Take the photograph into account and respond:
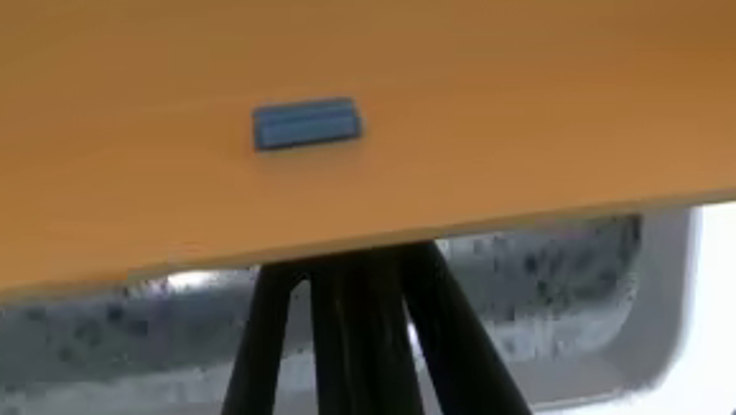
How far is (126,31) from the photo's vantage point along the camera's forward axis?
12.8 centimetres

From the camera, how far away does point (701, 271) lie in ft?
0.44

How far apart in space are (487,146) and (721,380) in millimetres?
70

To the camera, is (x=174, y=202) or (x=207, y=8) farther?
(x=207, y=8)

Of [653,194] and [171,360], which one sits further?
[171,360]

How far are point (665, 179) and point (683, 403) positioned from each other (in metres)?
0.07

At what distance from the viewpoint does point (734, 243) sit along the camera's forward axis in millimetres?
134

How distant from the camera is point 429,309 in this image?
0.11 m

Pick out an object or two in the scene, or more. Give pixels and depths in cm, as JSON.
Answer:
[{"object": "drawer", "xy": [110, 72], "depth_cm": 12.8}, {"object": "white handle", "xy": [724, 342], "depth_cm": 14.0}]

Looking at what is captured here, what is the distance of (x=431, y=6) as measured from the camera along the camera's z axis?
5.30 inches

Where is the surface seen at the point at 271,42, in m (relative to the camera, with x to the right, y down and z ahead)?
(-0.016, -0.026, 0.132)

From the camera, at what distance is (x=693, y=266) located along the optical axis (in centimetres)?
13.5

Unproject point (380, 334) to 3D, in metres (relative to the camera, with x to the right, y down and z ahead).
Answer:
(0.001, 0.015, 0.099)

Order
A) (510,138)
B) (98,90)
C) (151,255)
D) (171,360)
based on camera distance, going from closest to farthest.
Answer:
(151,255) → (510,138) → (98,90) → (171,360)

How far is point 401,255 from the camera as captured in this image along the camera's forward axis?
11.1cm

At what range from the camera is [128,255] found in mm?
81

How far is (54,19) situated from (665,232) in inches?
4.11

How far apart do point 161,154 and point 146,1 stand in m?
0.03
